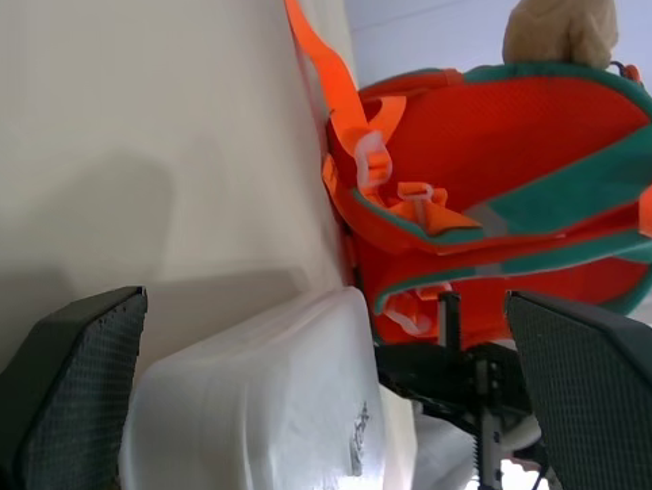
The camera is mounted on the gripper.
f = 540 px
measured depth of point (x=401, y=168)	0.41 meters
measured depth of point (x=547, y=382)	0.09 meters
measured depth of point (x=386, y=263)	0.42 meters
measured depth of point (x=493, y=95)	0.40 meters
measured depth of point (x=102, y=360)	0.07 meters
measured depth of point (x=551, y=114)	0.39 meters
